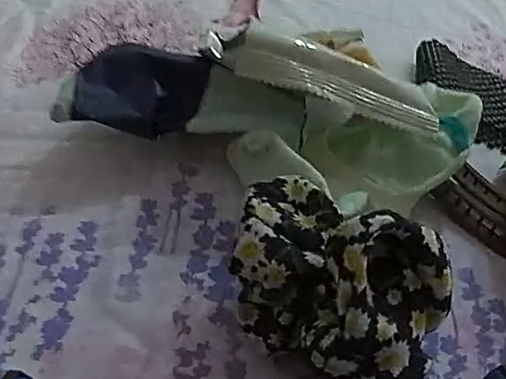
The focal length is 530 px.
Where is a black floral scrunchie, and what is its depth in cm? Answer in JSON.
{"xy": [344, 299], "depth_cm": 12.5}
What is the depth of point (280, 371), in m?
0.166
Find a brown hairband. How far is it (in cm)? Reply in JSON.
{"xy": [499, 221], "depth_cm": 21.5}
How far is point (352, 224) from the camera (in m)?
0.129
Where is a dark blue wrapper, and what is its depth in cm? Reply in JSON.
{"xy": [137, 92], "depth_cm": 21.0}
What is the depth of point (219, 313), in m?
0.179
